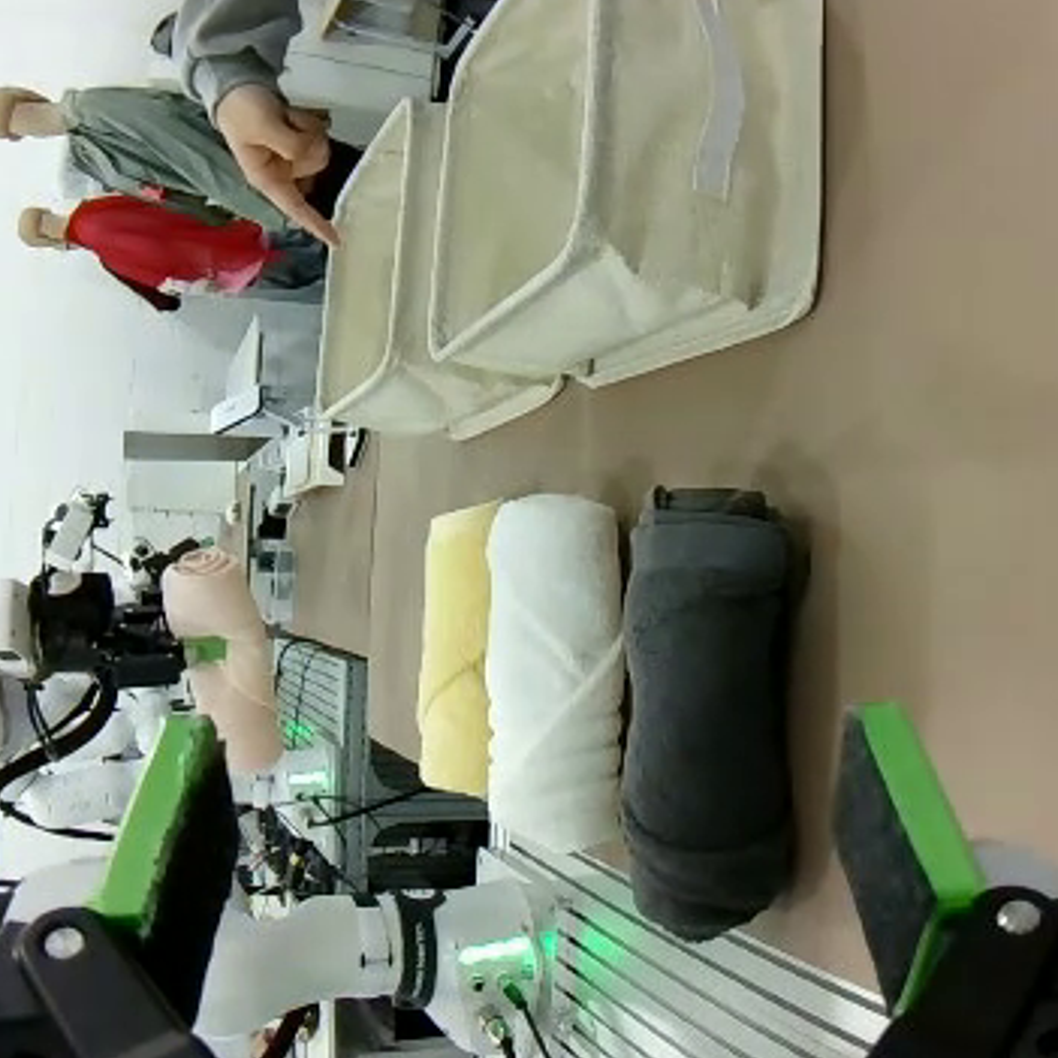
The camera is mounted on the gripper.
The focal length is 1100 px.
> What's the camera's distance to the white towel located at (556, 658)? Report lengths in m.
about 0.640 m
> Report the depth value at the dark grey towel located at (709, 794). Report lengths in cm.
about 46.9 cm
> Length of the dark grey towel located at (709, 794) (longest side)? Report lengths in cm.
about 21.0 cm
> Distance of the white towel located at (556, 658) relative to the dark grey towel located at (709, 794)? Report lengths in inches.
about 7.3 in
